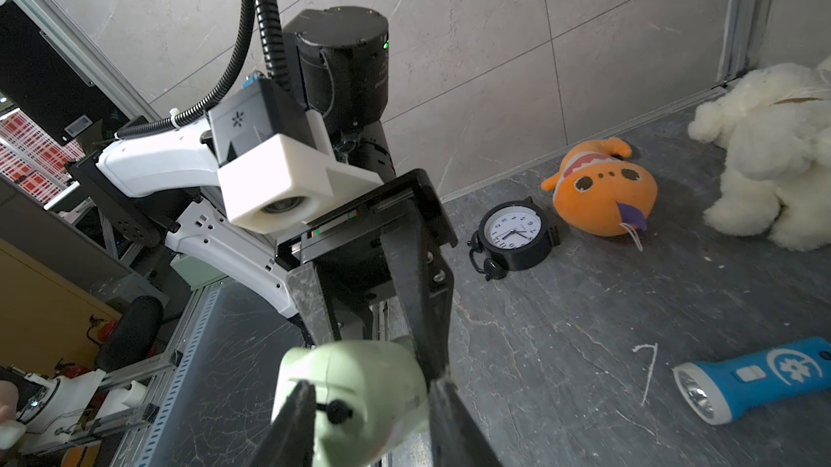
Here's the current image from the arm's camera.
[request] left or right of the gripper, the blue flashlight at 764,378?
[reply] Easy: right.
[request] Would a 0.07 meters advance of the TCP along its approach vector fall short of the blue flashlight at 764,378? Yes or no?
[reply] Yes
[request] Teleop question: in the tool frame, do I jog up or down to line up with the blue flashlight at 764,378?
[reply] It's down in the gripper's frame.
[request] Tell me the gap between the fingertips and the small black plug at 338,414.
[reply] 0.012 meters away.
